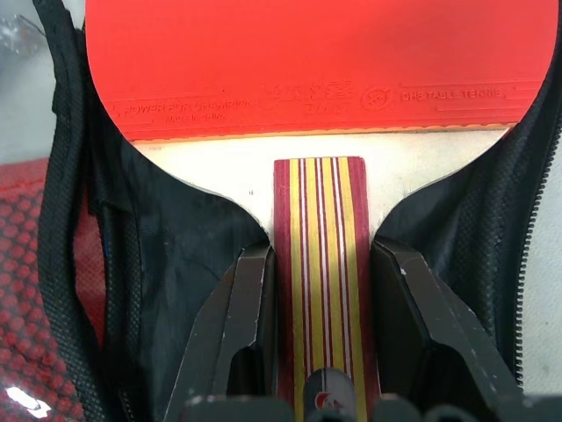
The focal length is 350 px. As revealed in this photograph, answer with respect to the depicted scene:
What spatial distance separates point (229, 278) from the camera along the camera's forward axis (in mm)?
74

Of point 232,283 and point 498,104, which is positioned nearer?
point 232,283

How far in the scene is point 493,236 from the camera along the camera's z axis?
99 mm

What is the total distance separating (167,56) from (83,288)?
0.08 m

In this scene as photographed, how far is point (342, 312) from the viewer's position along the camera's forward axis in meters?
0.08

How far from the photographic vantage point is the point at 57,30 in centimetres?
12.7

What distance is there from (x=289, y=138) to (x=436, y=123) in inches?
1.65

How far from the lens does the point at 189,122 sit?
103mm

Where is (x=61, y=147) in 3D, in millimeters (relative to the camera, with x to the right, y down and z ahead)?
(-75, -22, 119)

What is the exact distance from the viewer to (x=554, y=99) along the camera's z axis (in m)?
0.11

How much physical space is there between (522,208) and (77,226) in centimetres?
14.2

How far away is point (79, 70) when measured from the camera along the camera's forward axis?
123 millimetres

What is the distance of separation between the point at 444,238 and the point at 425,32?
0.06 m

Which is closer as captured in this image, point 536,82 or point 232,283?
point 232,283

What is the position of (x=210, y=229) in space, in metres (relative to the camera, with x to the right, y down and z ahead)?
(-0.022, 0.006, 0.116)

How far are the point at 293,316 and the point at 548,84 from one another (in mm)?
110

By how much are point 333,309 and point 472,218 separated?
0.05 meters

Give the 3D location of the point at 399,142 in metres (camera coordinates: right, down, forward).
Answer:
(0.035, -0.019, 0.098)

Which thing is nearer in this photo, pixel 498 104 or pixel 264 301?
pixel 264 301

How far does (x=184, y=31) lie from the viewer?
0.341 ft

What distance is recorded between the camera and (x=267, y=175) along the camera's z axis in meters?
0.10
